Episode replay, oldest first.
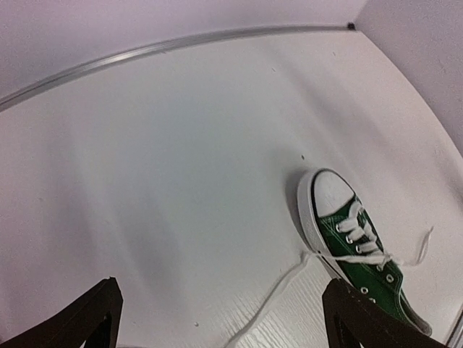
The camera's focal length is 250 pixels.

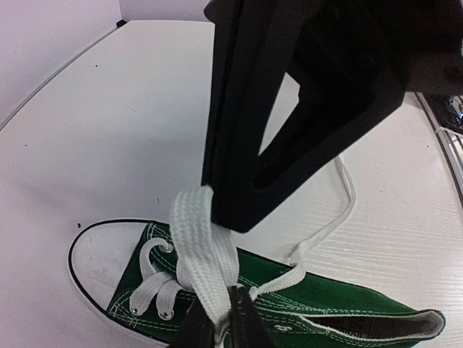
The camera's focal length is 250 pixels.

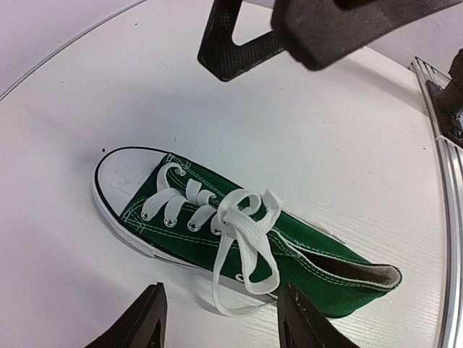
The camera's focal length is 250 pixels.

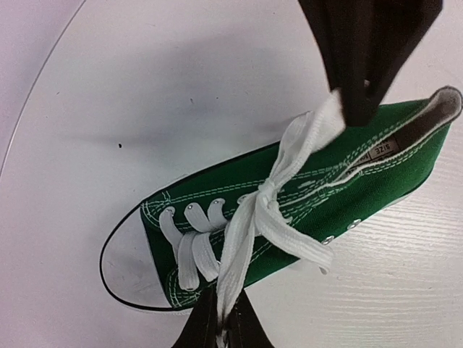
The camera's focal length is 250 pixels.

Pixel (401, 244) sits 5.5 inches from the camera.
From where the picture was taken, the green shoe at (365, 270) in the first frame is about 8.9 inches away.
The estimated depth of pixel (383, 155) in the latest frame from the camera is 4.5 inches.
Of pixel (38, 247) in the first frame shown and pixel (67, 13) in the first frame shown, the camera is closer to pixel (38, 247) in the first frame shown.
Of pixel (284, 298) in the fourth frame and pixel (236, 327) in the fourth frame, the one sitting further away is pixel (284, 298) in the fourth frame.
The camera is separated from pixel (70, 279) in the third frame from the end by 6.7 inches.
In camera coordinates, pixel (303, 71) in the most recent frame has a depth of 7.7 inches.
